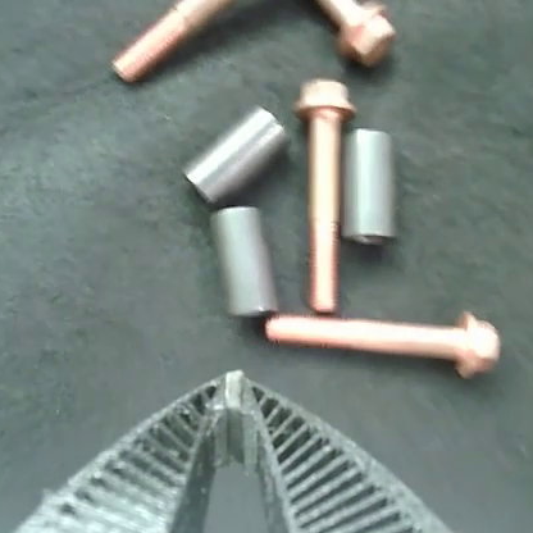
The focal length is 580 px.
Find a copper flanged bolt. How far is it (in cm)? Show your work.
Location: (385, 336)
Edges: (305, 345), (500, 345)
Span in pixels = 500 - 305 = 195 px
Real span ≈ 6.3 cm
Depth = focal length × real span / span in pixels = 580 × 6.3 / 195 = 18.7 cm
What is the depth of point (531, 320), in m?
0.200
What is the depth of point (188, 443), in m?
0.107
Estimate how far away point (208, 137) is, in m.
0.199
